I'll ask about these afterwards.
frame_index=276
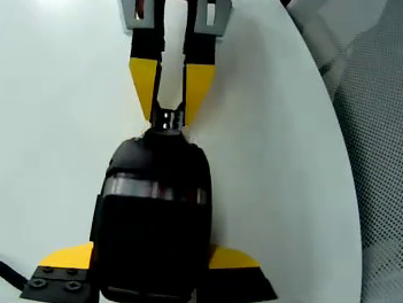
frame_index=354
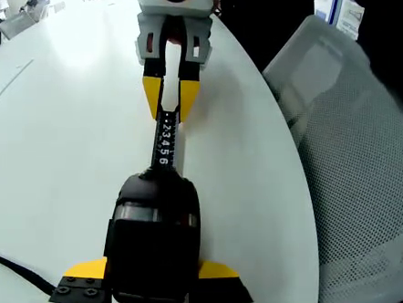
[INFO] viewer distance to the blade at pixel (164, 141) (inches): 8
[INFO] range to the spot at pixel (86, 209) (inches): 6
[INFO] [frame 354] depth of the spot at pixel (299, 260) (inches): 6
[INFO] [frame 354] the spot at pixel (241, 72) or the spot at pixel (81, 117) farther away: spot at pixel (241, 72)
